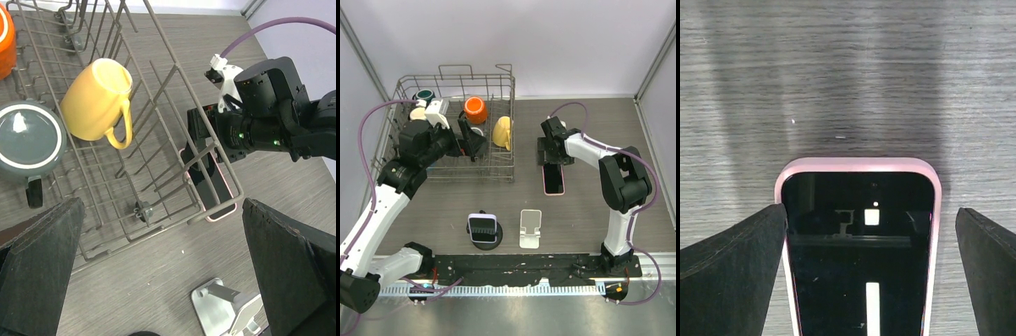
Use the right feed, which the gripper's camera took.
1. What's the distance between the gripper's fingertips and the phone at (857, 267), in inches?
My estimate: 1.4 in.
